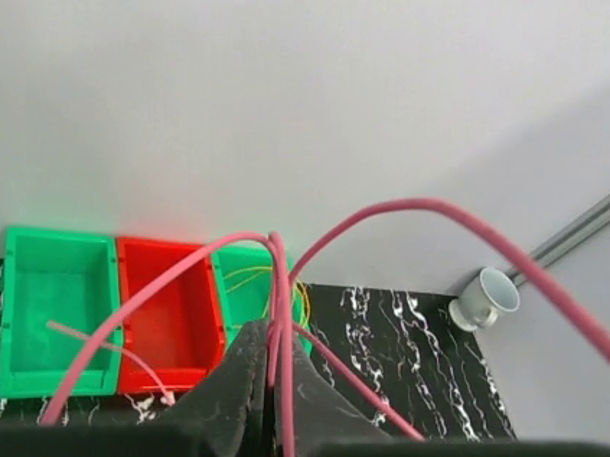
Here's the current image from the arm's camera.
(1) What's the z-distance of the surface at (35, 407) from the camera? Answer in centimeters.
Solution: Depth: 58.3cm.
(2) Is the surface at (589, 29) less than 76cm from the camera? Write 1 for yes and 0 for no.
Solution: 1
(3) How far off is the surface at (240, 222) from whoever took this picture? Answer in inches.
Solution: Approximately 28.2in.
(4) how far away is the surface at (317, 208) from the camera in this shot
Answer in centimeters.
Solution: Roughly 73.2cm from the viewpoint.
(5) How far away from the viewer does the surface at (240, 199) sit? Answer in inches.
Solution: 26.8in, roughly.
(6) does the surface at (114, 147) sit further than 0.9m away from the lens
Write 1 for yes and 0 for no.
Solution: 0
